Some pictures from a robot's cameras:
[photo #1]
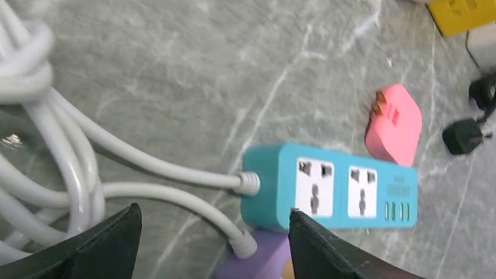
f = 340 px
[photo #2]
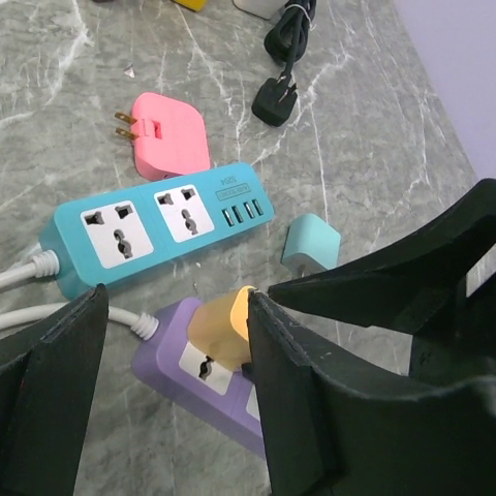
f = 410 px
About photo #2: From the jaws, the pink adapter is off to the left as seen in the photo.
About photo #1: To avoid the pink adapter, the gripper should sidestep left.
